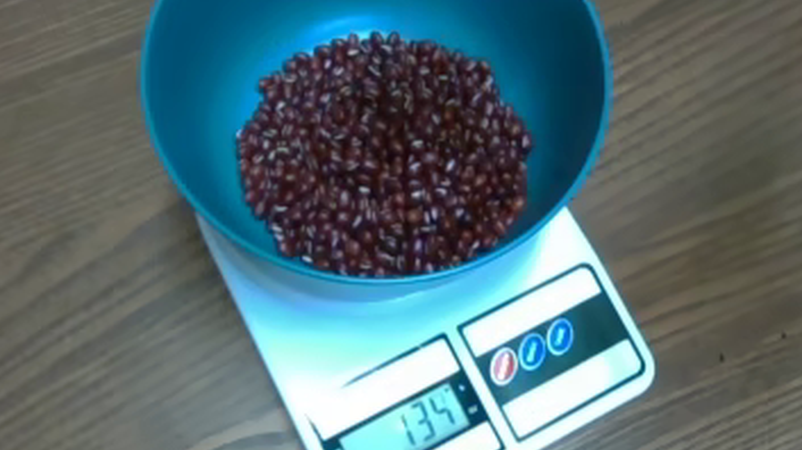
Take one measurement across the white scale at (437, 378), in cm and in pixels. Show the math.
Real size ~ 15.1 cm
Edge pixels: (278, 385), (580, 234)
Size in pixels = sqrt((580 - 278)**2 + (385 - 234)**2) = 338 px
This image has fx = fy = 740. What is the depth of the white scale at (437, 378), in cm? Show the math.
Distance from the camera = focal length * real size / size in pixels = 740 * 15.1 / 338 = 33.1 cm
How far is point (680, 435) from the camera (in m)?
0.335
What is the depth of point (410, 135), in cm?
31.8
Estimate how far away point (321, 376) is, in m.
0.315
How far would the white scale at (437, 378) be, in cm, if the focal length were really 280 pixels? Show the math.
Distance from the camera = focal length * real size / size in pixels = 280 * 15.1 / 338 = 12.5 cm
